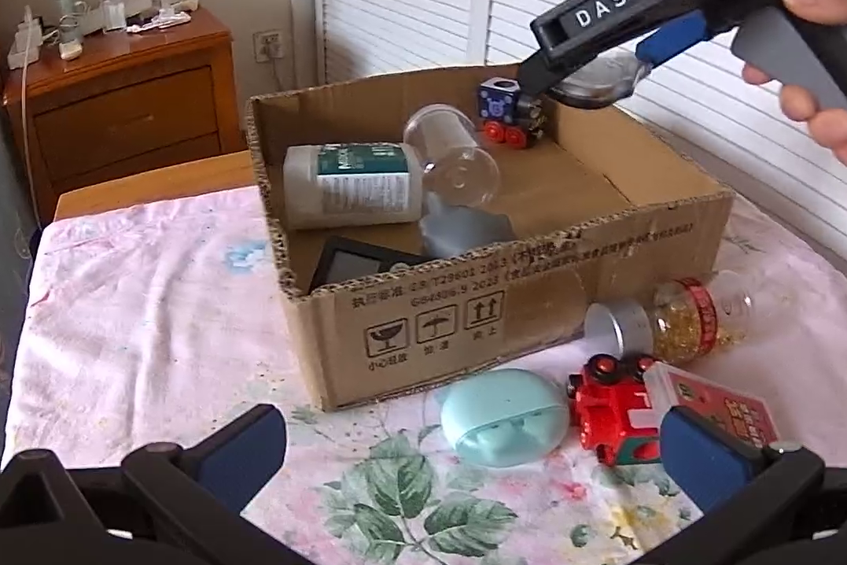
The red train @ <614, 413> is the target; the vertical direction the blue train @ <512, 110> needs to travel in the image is down.
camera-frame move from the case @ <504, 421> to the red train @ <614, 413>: 0.052 meters right, 0.002 meters up and 0.002 meters forward
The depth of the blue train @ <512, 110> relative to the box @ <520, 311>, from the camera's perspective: farther.
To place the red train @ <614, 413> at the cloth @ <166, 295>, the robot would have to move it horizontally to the left in the image.
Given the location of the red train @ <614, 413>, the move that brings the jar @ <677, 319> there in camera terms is 0.042 meters left, 0.041 meters down and 0.033 meters back.
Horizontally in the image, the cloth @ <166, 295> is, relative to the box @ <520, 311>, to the left.
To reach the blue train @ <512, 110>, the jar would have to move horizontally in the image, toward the left.
